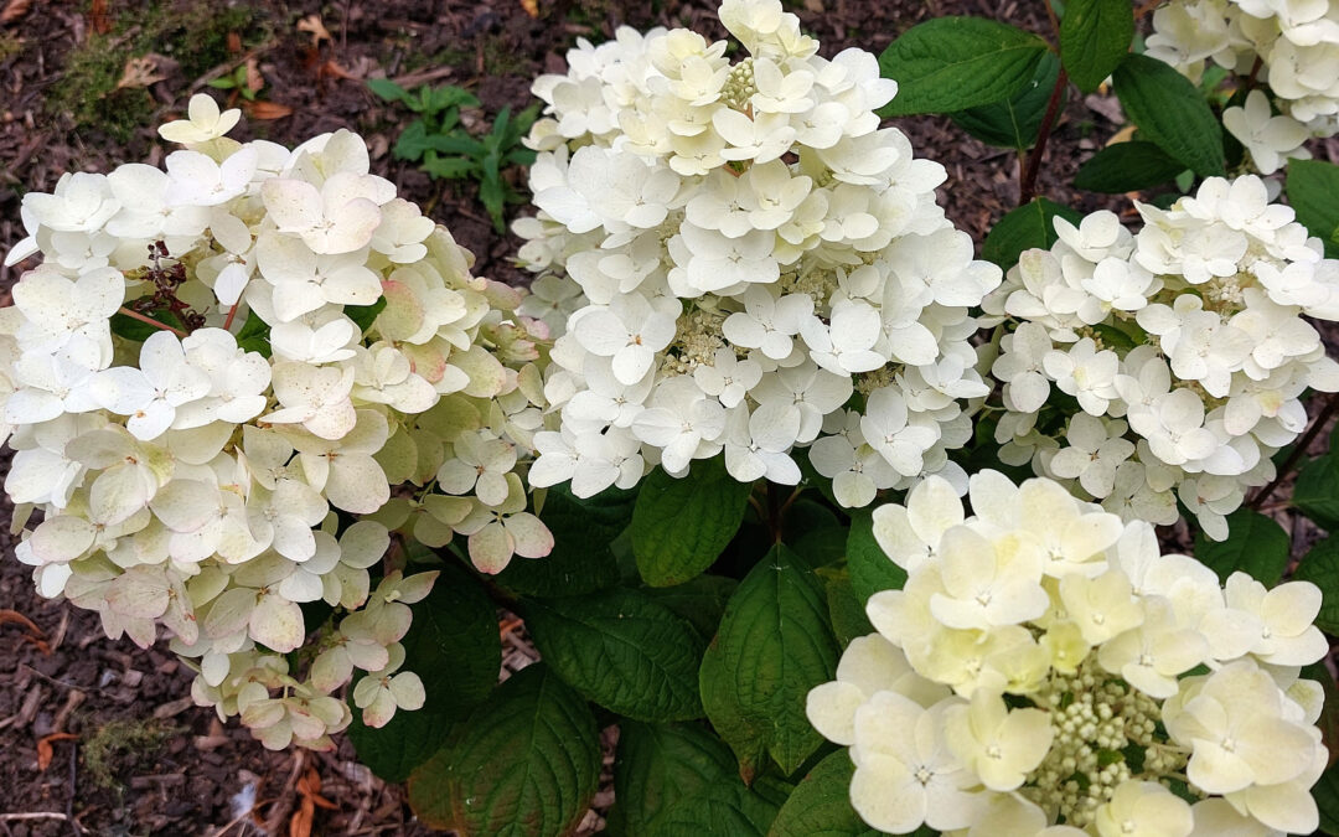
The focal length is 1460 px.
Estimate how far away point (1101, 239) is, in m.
0.494
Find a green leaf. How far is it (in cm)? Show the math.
Pixel: (770, 665)
Edges: (749, 780), (786, 547)
Apparent size = √((786 − 749)² + (780 − 547)²) = 236 px
Real size ≈ 8.0 cm
Distance from the camera = focal length × real size ÷ apparent size = 1460 × 8.0 ÷ 236 = 49.5 cm
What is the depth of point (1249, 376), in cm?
46.1
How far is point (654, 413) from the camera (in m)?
0.446
